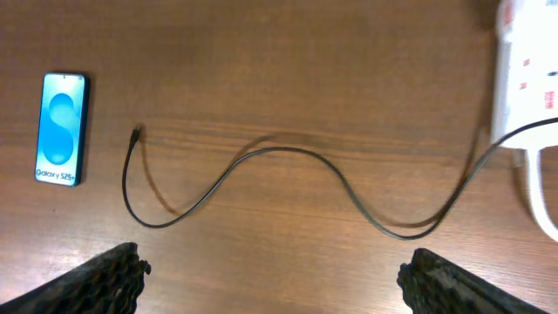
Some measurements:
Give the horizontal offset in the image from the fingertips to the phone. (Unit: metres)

left by 0.307 m

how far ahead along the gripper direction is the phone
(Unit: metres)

0.311 m

